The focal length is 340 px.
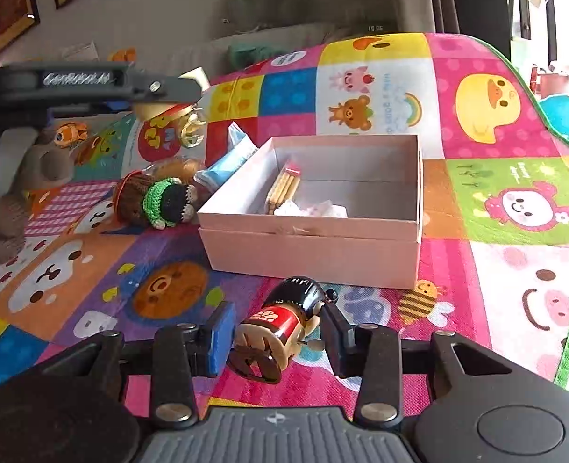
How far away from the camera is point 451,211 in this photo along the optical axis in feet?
1.198

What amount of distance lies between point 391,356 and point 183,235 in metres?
0.375

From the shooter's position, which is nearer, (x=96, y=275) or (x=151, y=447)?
(x=151, y=447)

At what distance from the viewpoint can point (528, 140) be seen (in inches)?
17.23

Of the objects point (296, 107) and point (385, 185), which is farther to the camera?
point (296, 107)

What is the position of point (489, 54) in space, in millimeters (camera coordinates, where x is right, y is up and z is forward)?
(348, 295, 459)

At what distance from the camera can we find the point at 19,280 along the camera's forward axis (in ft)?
1.304

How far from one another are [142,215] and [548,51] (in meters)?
3.902

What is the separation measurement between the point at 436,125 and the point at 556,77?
2.554m

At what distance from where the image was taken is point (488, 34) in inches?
31.59

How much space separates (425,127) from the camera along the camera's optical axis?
493 mm

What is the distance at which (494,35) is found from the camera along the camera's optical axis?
2.644 feet

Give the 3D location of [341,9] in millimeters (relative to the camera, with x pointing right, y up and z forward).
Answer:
(227, 855, 1143)

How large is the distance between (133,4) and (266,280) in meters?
1.673

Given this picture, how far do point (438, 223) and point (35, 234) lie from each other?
0.661 metres

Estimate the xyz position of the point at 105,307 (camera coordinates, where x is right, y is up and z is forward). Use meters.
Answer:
(-0.186, -0.080, 0.325)

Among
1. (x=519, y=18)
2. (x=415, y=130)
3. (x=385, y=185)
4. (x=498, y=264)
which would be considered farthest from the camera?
(x=519, y=18)

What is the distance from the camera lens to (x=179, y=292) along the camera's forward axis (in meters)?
0.331

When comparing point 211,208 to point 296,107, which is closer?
point 211,208

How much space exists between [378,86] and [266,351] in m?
0.505

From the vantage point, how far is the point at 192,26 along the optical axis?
4.328 ft

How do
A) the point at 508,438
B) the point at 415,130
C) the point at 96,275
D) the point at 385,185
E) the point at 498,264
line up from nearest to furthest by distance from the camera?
1. the point at 508,438
2. the point at 498,264
3. the point at 96,275
4. the point at 385,185
5. the point at 415,130

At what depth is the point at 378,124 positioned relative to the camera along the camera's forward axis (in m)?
0.513
